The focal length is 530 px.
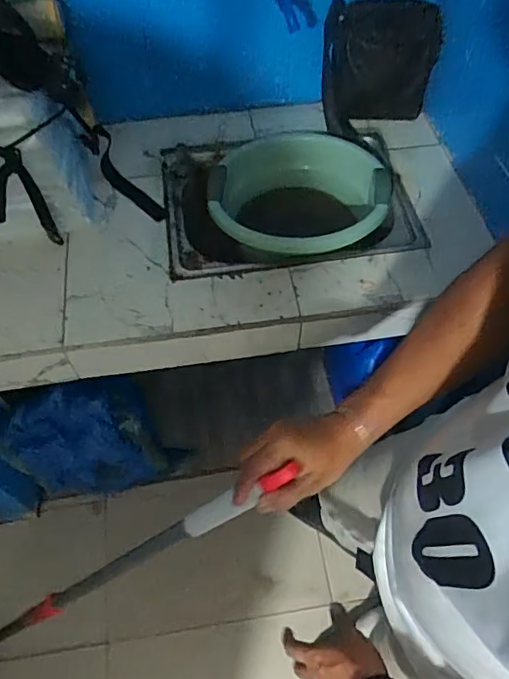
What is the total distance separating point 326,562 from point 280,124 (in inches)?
43.18

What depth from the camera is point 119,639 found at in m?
1.35

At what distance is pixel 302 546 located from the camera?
142.9 cm

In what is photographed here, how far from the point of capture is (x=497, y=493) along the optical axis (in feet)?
1.17

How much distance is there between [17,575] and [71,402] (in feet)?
1.89

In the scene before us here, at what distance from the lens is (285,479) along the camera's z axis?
544mm

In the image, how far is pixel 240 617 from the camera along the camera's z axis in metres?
1.39

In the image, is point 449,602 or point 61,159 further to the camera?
point 61,159

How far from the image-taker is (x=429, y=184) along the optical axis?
108.0 centimetres

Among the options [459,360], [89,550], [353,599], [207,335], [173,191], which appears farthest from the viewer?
[89,550]

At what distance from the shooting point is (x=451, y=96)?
44.80 inches

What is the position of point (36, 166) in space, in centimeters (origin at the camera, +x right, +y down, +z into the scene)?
(-36.8, -29.1, 89.6)

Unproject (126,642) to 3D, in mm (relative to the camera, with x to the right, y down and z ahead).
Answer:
(-325, 768, 1348)

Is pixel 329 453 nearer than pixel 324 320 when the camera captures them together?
Yes

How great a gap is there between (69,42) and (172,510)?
130.1 centimetres

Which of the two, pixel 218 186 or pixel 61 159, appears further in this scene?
pixel 218 186

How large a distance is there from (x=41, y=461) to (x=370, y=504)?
0.89 m

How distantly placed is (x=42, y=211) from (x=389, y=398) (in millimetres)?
711

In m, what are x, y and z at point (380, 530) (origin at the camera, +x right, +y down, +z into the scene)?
(0.158, 0.238, 0.664)

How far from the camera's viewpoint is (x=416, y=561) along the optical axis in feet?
1.51

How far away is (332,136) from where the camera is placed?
1131 millimetres

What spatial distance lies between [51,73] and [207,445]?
3.378 ft

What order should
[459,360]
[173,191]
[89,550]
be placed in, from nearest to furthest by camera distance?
[459,360]
[173,191]
[89,550]
